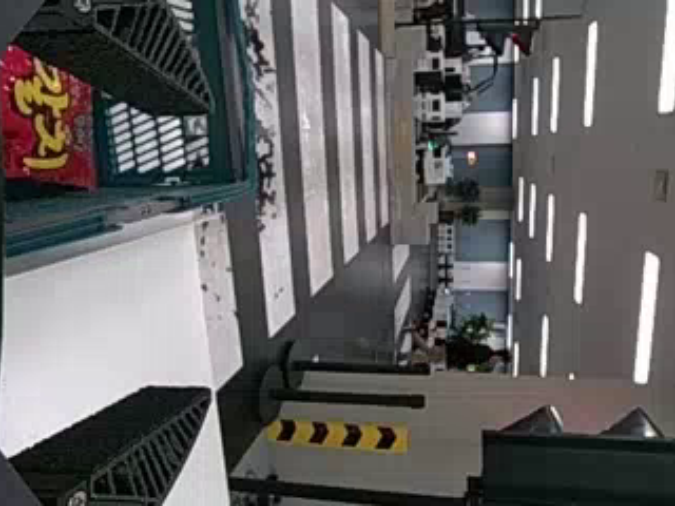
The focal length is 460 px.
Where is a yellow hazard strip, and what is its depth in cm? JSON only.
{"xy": [374, 437], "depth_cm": 243.2}
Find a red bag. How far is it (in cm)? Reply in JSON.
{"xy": [43, 95], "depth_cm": 32.4}
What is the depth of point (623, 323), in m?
4.521
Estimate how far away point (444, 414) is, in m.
2.627
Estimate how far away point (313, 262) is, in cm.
329.9
